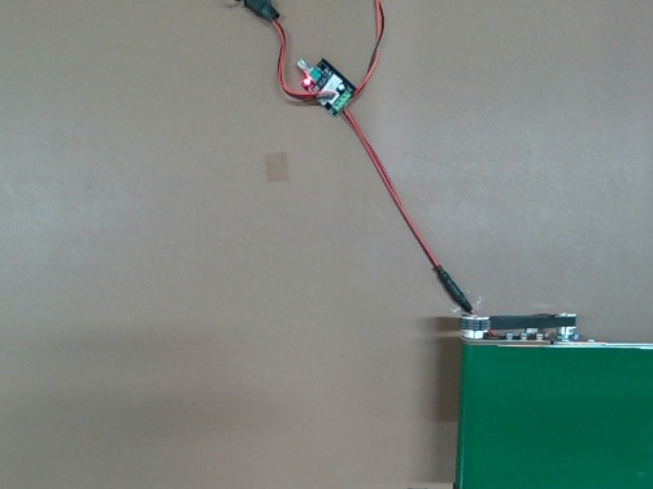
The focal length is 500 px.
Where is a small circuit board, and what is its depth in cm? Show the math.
Pixel: (323, 79)
Endpoints: (303, 61), (346, 104)
Size in pixels = sqrt((346 - 303)^2 + (104 - 61)^2) = 61 px
Physical size ≈ 6.5 cm
Depth = focal length * physical size / size in pixels = 500 * 6.5 / 61 = 53.3 cm
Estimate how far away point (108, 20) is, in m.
0.525
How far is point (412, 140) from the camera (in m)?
0.525
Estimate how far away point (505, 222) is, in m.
0.531
